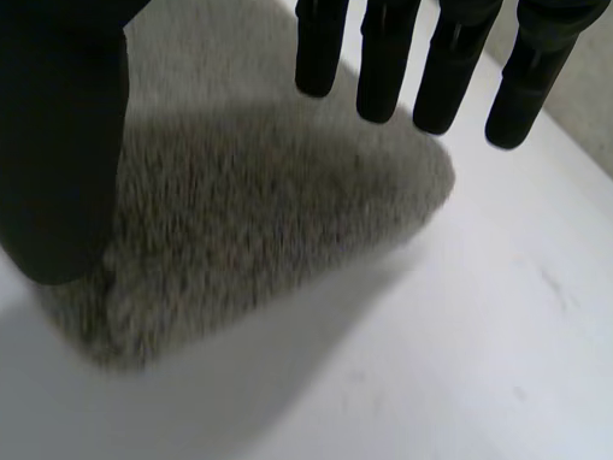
- estimated 3D distance, the spot at (282, 406) to the spot at (349, 446): 2.7 centimetres
- the spot at (531, 301) z distance from camera: 27.6 centimetres
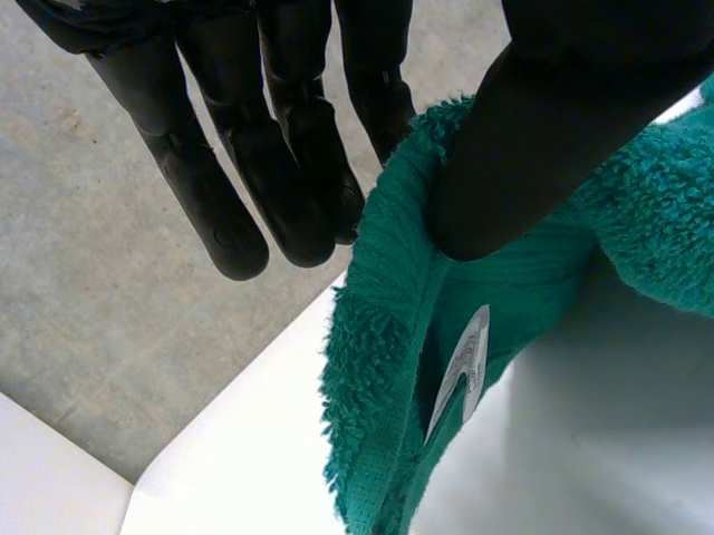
- estimated 3D distance, the spot at (40, 503) to the spot at (618, 414): 59.2 centimetres
- the spot at (618, 414) z distance from camera: 20.8 centimetres
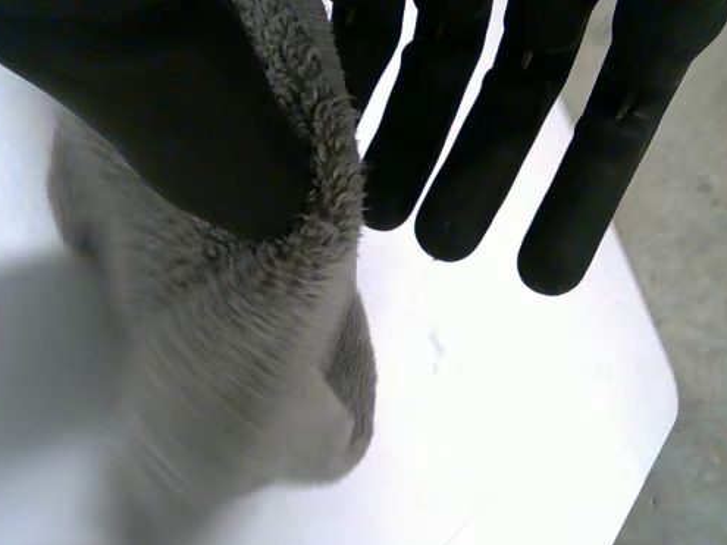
- estimated 3D distance, the spot at (397, 432) to the spot at (724, 206): 47.1 centimetres
- the spot at (448, 354) z distance from camera: 40.6 centimetres
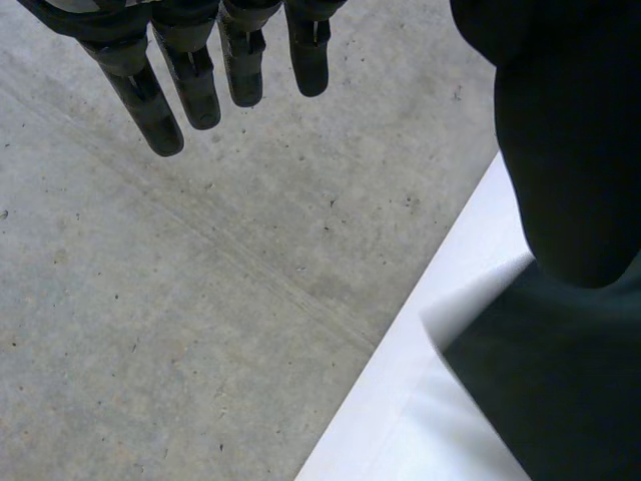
- estimated 3D distance, the spot at (77, 447) to the spot at (81, 89): 45.6 centimetres
- the spot at (77, 447) z distance from camera: 45.7 centimetres
